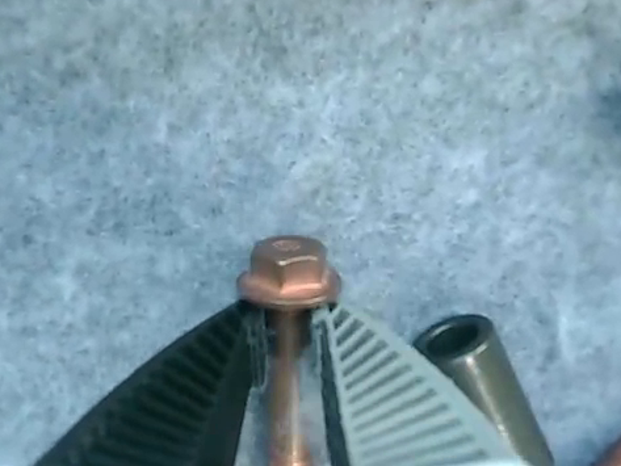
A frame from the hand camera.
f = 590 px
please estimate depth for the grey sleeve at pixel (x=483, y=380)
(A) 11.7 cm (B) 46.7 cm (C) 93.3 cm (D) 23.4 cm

A

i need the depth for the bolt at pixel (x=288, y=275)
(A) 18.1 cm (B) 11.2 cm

B

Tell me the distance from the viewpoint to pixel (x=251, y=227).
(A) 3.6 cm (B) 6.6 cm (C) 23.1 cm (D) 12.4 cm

D

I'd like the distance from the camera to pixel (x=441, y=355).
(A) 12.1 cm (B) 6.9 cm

A

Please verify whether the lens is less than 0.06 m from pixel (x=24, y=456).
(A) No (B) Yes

A

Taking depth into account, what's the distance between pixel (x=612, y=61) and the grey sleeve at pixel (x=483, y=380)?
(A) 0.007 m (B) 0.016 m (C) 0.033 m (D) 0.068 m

D

